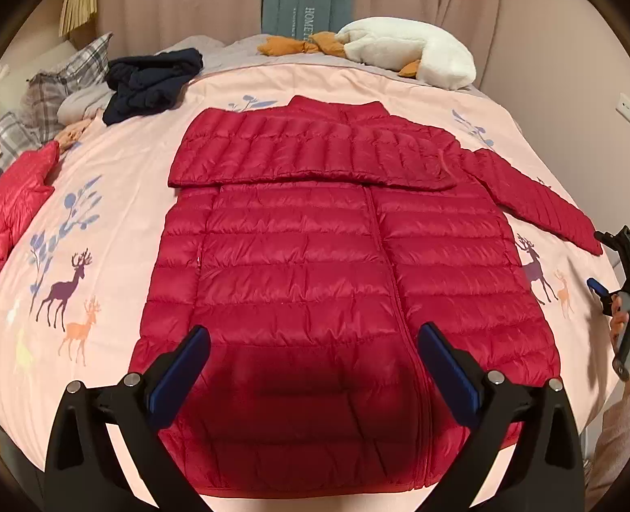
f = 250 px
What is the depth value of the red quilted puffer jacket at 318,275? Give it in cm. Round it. 20
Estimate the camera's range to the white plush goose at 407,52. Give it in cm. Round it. 55
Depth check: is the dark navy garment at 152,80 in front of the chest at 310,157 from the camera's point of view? no
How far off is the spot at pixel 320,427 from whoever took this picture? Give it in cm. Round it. 13
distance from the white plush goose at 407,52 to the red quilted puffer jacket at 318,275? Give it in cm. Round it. 79
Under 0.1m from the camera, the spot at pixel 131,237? no
